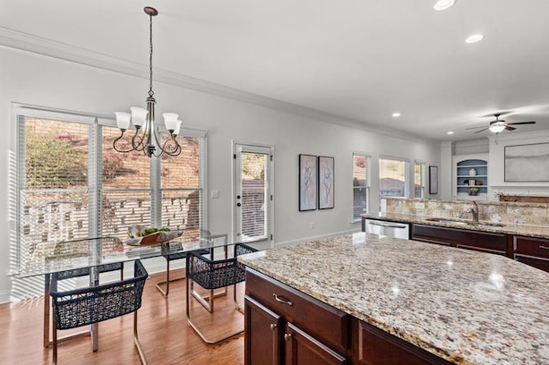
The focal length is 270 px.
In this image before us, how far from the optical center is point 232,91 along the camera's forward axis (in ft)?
14.1

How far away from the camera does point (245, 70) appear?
3593 mm

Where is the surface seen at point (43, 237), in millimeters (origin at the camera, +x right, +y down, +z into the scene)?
(-2494, 595, 2944)

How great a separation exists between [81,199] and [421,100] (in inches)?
213

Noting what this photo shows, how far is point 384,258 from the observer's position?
4.93 ft

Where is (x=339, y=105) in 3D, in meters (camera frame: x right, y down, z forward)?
(1.25, -1.48, 5.17)

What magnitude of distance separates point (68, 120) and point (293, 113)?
3505 mm

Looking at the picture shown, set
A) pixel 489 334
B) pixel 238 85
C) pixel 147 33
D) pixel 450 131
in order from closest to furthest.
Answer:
pixel 489 334, pixel 147 33, pixel 238 85, pixel 450 131

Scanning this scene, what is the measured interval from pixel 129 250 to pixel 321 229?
4071 mm

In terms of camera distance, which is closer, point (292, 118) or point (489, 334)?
point (489, 334)

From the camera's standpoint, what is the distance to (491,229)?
2.71 metres

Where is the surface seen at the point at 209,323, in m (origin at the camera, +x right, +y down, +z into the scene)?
(-0.60, 1.30, 2.50)

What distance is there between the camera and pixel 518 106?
5.12 meters

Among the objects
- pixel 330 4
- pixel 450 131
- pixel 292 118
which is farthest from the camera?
pixel 450 131

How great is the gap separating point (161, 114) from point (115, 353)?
9.19 feet

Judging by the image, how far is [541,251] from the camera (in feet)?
7.94

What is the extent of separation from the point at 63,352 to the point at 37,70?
2.86 metres

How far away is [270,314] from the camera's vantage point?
1312 millimetres

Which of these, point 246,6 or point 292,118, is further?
point 292,118

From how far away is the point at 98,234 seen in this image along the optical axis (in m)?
3.24

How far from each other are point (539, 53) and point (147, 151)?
442 cm

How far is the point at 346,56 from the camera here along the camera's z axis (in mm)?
3186

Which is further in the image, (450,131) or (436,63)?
(450,131)
